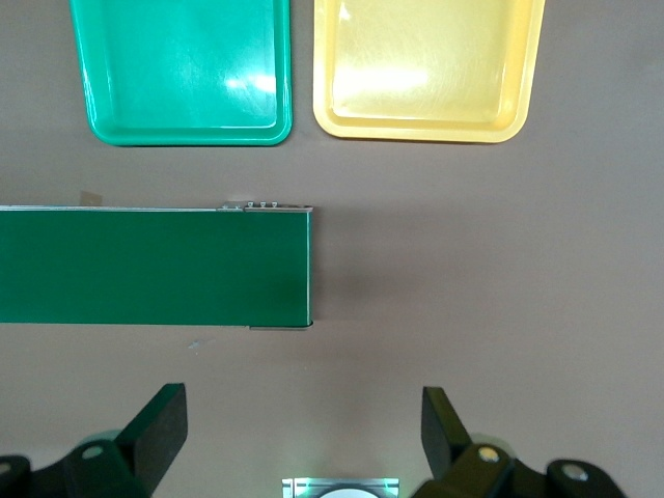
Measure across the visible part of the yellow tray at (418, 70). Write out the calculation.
True size ~ 26.5 cm
Opposite edges: (314, 71), (533, 71)
Apparent size = 533 - 314 = 219 px
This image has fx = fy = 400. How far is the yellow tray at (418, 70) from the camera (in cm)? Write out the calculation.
Distance from the camera = focal length * true size / apparent size = 400 * 26.5 / 219 = 48.4 cm
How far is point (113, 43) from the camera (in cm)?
49.2
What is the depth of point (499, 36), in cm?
49.2
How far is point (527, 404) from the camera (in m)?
0.637
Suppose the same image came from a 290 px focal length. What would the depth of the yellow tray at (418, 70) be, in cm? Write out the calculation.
Distance from the camera = focal length * true size / apparent size = 290 * 26.5 / 219 = 35.1 cm
